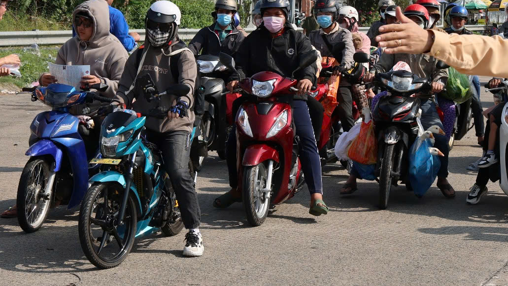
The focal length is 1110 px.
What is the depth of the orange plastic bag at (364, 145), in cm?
975.0
